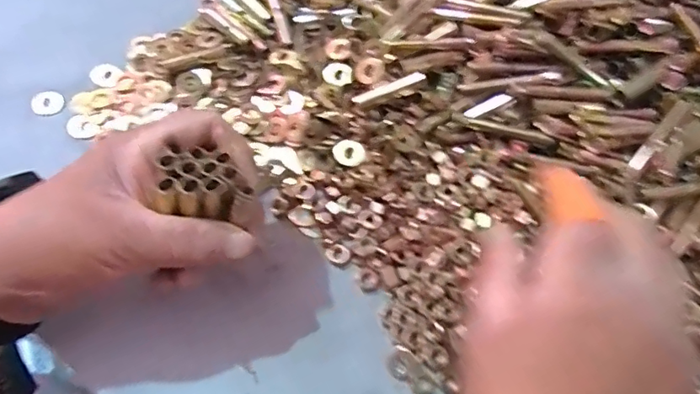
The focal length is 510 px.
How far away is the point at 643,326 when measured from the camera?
182 mm

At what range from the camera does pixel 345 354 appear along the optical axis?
11.49 inches

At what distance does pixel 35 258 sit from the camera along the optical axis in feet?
0.72

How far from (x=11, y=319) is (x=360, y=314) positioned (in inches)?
7.02

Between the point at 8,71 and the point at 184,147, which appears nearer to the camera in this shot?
the point at 184,147

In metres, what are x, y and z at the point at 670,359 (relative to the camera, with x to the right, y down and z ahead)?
(0.111, 0.057, 0.180)

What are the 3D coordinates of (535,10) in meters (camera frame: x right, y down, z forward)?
(0.113, -0.114, 0.313)

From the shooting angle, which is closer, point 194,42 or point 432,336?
point 432,336

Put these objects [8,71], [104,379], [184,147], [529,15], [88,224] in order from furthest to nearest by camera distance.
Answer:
[8,71], [529,15], [104,379], [184,147], [88,224]

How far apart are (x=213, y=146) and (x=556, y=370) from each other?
17.6 centimetres

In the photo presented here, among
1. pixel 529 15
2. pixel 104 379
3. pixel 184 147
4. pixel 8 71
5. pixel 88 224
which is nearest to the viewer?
pixel 88 224

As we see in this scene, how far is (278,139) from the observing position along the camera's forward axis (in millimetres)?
330

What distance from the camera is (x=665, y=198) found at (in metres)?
0.31

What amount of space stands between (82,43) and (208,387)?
10.33 inches

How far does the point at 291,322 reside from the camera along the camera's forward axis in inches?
11.74

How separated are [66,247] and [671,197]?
0.33 m

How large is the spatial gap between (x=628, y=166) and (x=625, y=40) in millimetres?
74

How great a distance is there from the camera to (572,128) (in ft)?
1.00

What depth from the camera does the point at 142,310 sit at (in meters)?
0.30

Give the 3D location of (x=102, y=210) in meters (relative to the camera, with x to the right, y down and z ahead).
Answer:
(-0.106, 0.006, 0.218)

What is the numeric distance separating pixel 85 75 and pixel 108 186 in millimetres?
171

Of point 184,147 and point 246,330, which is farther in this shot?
point 246,330

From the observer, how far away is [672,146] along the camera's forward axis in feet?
0.99
